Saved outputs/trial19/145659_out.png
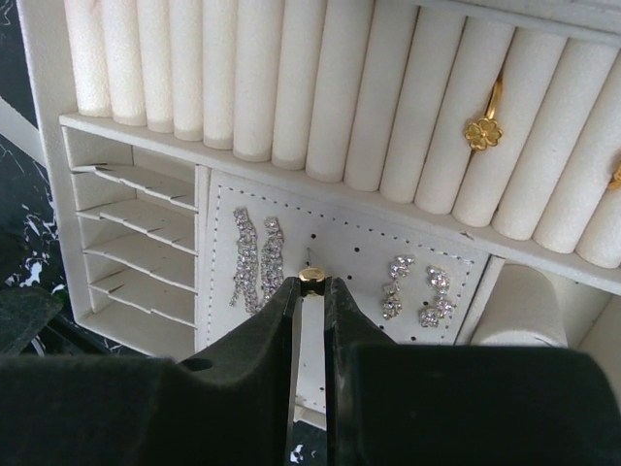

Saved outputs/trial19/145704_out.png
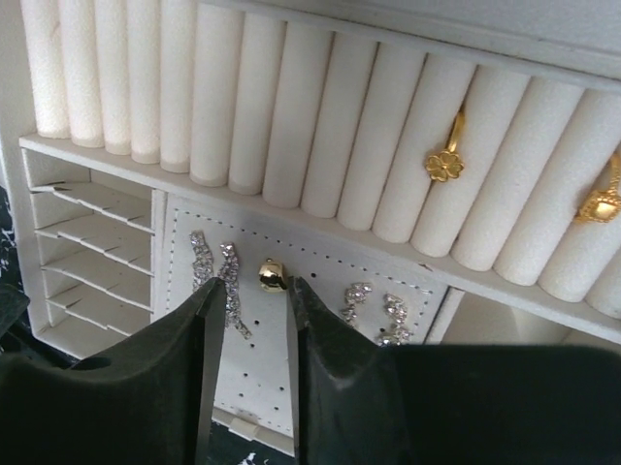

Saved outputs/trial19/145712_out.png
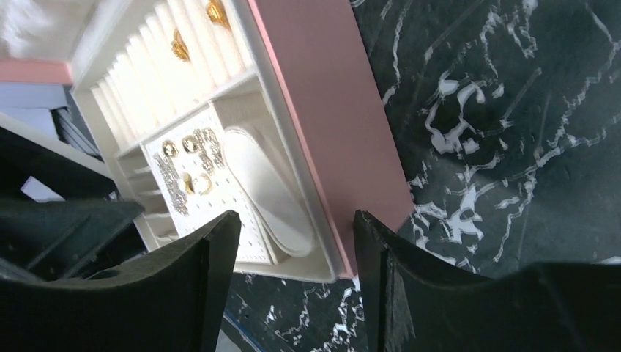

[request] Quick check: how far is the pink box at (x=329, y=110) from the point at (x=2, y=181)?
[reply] 273mm
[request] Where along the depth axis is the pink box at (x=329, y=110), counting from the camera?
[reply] 147mm
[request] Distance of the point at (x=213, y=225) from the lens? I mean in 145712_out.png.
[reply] 118mm
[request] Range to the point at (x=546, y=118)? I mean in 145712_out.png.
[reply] 145mm
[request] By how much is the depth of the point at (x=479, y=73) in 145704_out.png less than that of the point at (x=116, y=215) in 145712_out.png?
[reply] 121mm
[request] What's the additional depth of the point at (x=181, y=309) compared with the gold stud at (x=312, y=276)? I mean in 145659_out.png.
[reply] 54mm
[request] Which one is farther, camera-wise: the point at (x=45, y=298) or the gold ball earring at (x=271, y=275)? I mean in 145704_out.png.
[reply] The point at (x=45, y=298)
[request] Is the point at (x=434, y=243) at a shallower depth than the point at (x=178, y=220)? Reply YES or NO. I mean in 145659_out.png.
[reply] YES
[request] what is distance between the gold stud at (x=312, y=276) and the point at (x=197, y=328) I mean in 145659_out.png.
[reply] 75mm
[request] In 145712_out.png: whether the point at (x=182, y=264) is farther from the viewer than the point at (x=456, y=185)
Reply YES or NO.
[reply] NO
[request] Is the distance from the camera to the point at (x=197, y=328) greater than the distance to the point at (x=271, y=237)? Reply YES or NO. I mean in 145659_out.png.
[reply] YES
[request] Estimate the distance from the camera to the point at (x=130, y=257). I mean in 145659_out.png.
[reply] 194mm
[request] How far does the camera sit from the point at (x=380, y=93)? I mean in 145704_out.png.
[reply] 122mm
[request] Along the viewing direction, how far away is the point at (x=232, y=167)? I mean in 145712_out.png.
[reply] 166mm
